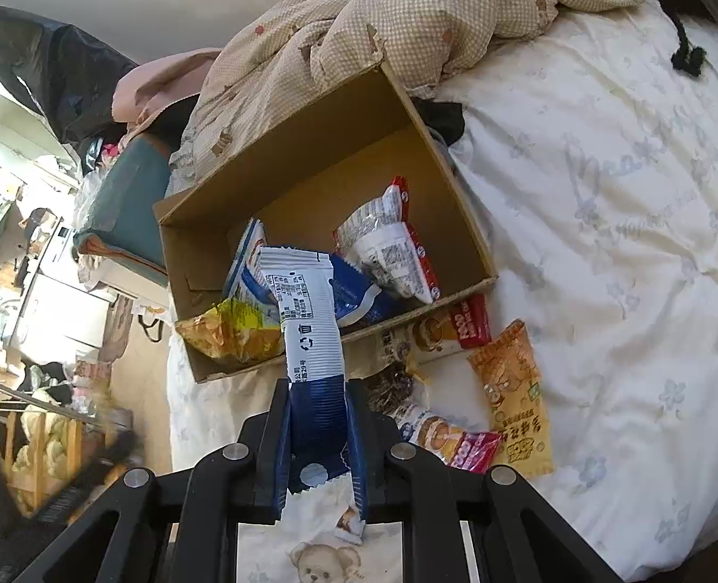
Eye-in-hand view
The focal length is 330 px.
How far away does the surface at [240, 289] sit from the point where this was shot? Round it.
around 32 centimetres
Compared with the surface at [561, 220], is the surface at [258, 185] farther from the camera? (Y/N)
Y
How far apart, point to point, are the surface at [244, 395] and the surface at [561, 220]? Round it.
around 37 centimetres
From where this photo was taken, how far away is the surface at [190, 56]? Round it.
around 79 centimetres
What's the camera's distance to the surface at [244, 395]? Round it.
around 35 centimetres
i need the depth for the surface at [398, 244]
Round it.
around 24 centimetres
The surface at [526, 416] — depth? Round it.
around 19 centimetres
